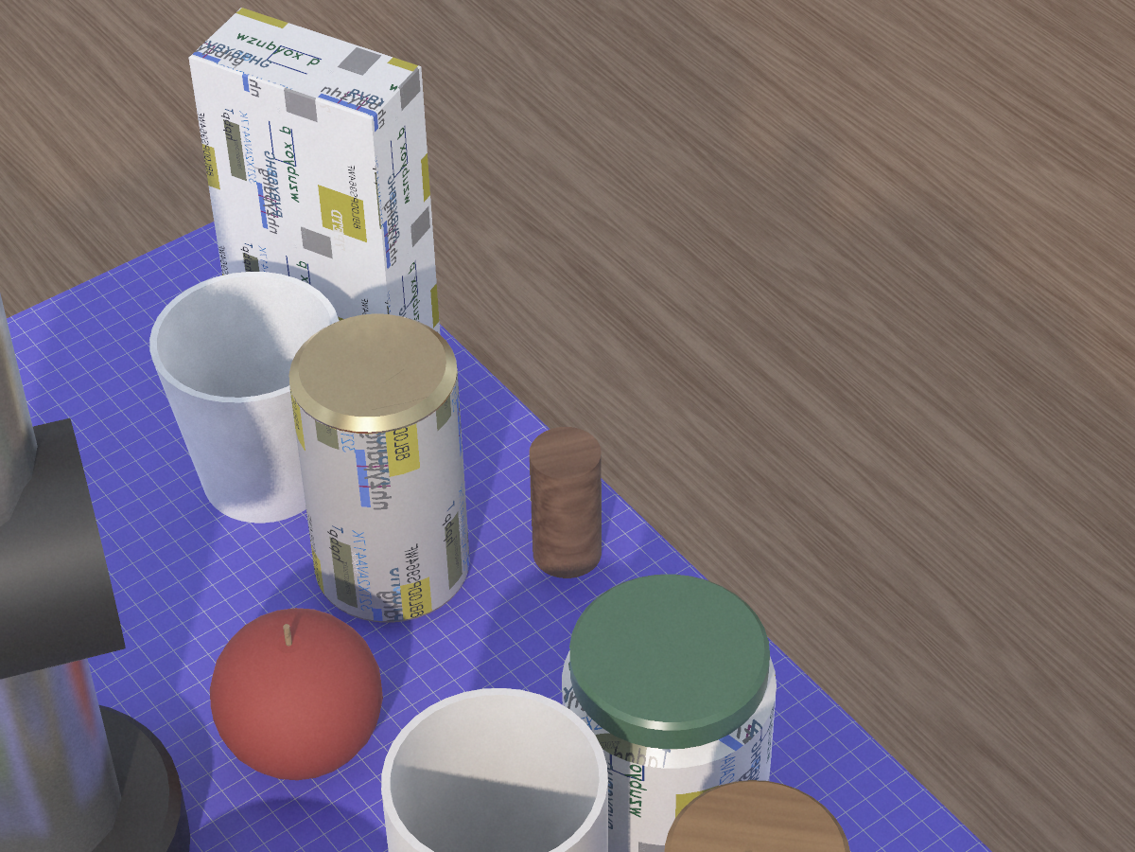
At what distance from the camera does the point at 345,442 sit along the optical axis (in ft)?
3.096

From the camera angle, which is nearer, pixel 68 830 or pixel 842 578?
pixel 68 830

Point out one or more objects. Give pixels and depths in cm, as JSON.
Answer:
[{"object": "can", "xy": [382, 466], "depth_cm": 95.2}, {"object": "jar", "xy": [671, 698], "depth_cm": 86.8}]

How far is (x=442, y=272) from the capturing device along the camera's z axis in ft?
7.062

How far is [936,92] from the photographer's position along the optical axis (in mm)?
2320

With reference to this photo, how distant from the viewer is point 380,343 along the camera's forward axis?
96.6 centimetres

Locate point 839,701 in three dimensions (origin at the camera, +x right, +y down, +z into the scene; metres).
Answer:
(0.202, 0.205, 1.815)

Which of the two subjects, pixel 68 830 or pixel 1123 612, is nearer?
pixel 68 830

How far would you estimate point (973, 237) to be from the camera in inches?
85.62

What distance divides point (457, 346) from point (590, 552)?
5.99 inches

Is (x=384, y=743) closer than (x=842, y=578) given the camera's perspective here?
Yes

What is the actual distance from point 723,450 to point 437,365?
105.6 cm

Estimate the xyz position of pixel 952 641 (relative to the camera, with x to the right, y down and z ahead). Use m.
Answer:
(0.292, 0.163, 1.854)

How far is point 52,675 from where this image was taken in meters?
0.834

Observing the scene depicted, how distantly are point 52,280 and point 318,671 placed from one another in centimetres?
129.1

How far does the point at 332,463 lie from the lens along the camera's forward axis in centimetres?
95.6

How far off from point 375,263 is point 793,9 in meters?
1.449

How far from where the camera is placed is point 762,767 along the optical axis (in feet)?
2.973
